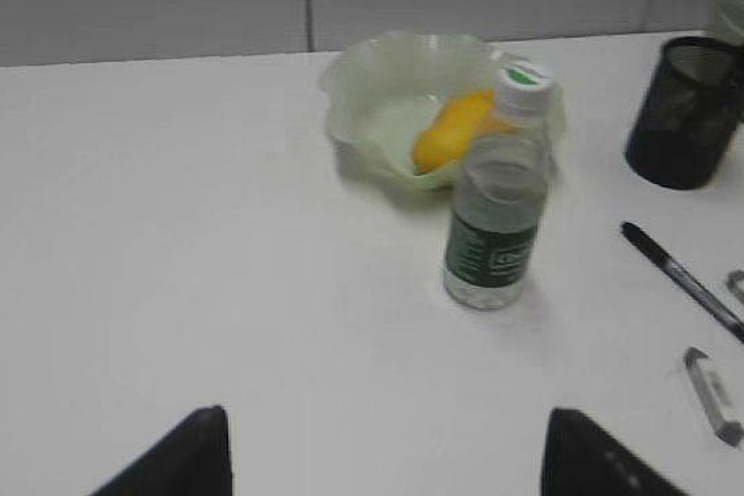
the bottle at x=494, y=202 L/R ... Right
